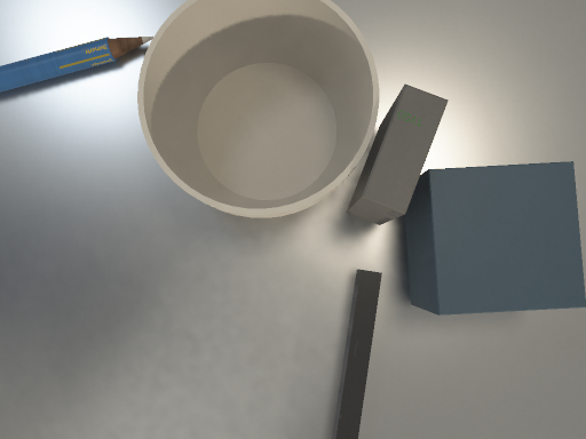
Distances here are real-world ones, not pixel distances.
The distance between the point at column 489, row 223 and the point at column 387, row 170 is 47 millimeters.
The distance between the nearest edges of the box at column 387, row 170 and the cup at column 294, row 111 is 4 millimeters.
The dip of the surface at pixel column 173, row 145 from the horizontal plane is 82 degrees.
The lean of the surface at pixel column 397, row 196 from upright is 90 degrees.
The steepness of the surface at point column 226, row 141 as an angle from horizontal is 0 degrees.
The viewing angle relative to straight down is 4 degrees.
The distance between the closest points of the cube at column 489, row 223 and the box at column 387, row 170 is 4 millimeters.
